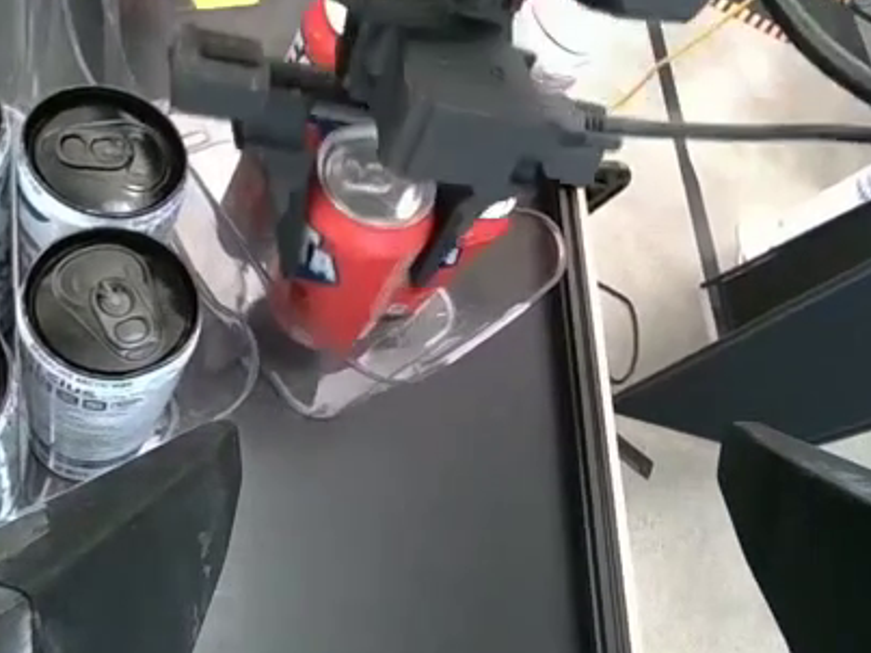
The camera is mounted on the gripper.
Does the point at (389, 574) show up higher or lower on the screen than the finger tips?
lower
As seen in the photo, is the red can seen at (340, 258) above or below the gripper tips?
above
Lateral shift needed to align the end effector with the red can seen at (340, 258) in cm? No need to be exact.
5 cm to the left
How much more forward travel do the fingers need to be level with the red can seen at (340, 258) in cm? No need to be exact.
21 cm
